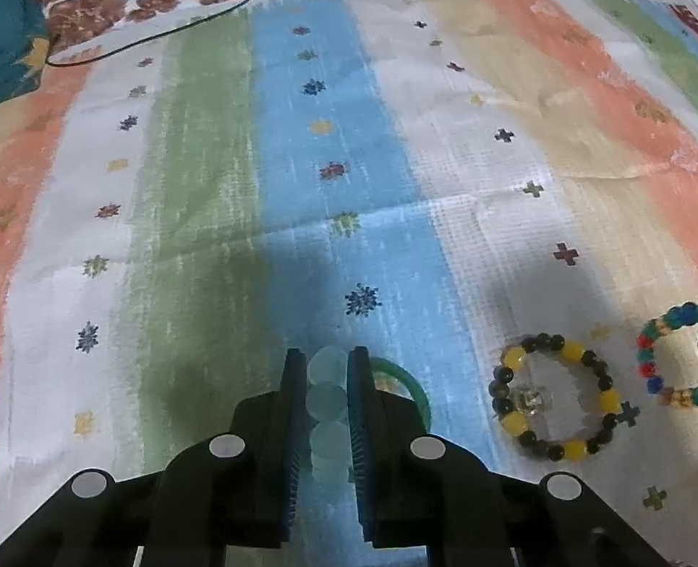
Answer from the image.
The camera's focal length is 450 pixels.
Does the surface at (400, 206) appear deeper in the image than the surface at (600, 332)? Yes or no?
yes

Please estimate how far the surface at (600, 332) lies from the surface at (256, 560). Report lengths in centimeters.
around 24.0 centimetres

Tell me how far it is between the surface at (50, 231) and the surface at (440, 455). Report lengths in centimeters.
around 36.9 centimetres

Say the depth of the surface at (440, 455). Report lengths in centimeters.
around 7.8 centimetres

Assess if the surface at (256, 560) is at a larger distance from the camera than the surface at (503, 238). Yes or no?
no

